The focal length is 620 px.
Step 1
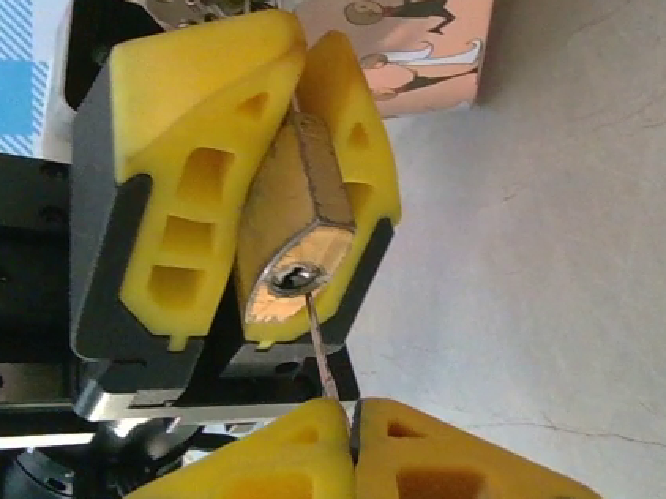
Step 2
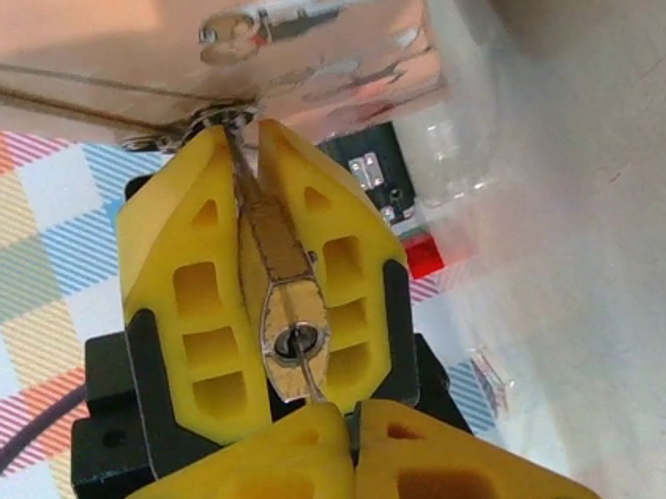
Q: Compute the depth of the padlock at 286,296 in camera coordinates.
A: About 0.106 metres.
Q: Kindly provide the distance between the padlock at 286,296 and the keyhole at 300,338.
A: About 0.011 metres.
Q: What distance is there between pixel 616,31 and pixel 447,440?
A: About 0.123 metres.
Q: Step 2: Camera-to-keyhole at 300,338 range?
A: About 0.114 metres.
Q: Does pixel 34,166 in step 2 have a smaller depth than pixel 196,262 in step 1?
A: No.
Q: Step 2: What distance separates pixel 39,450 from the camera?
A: About 0.778 metres.
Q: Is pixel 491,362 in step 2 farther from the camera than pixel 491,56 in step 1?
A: Yes.
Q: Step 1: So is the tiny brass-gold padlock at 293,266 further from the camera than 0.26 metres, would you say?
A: No.
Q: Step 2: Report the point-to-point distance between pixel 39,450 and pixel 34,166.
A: About 0.349 metres.
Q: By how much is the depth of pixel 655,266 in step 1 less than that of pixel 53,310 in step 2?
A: 0.615 metres.
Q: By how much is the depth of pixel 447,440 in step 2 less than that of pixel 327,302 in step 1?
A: 0.059 metres.
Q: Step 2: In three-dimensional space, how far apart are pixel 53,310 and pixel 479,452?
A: About 0.793 metres.
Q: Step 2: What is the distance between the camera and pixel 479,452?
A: About 0.075 metres.
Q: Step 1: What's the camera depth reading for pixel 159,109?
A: About 0.104 metres.
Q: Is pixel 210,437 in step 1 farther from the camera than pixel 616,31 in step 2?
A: Yes.
